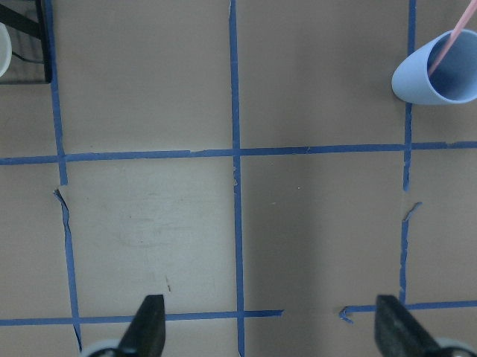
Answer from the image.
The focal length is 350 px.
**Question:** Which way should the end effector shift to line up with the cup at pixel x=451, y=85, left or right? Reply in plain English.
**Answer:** Relative to my fingers, the cup at pixel x=451, y=85 is on my right.

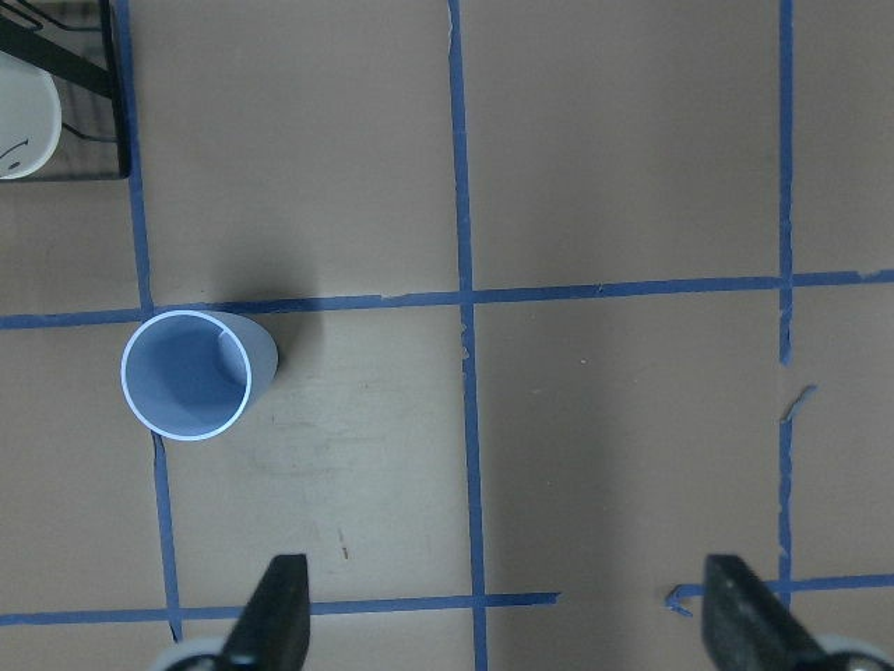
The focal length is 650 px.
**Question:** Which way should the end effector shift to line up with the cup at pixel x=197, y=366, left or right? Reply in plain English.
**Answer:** Relative to my fingers, the cup at pixel x=197, y=366 is on my left.

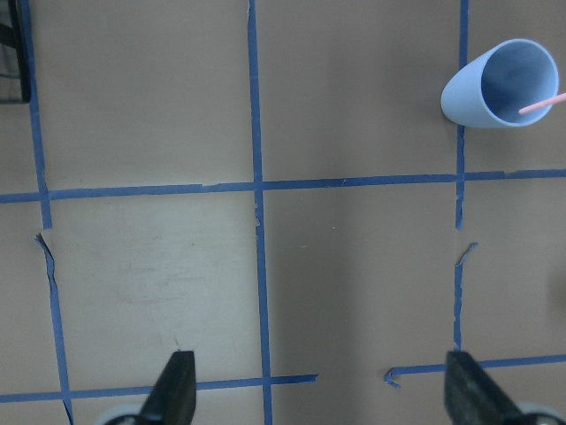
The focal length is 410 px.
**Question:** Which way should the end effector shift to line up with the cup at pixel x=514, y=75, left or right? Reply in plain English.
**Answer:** Relative to my fingers, the cup at pixel x=514, y=75 is on my right.

